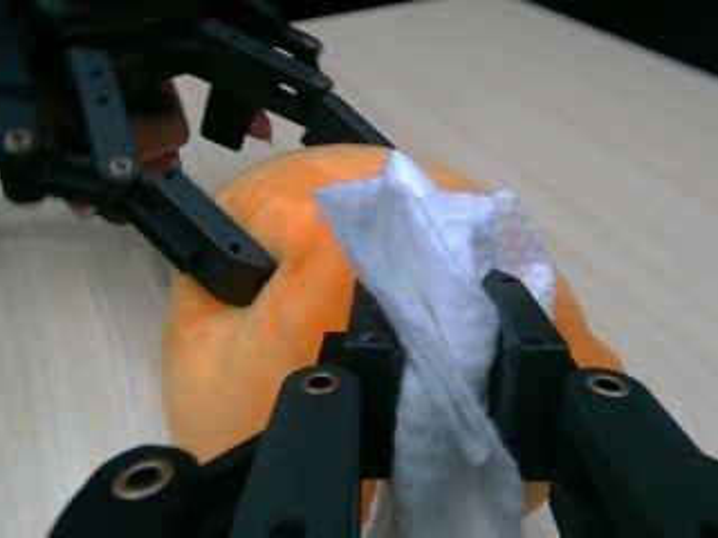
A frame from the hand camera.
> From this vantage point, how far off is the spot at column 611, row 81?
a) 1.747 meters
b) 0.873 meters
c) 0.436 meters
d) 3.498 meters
c
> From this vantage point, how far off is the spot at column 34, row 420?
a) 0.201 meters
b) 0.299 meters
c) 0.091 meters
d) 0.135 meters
a
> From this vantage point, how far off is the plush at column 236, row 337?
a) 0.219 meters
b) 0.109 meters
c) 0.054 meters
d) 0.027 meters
b
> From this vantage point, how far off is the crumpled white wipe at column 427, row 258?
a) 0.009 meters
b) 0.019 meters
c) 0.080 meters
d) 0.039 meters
c
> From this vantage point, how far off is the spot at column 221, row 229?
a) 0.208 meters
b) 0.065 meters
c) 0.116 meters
c
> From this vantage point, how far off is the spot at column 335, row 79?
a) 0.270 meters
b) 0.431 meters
b
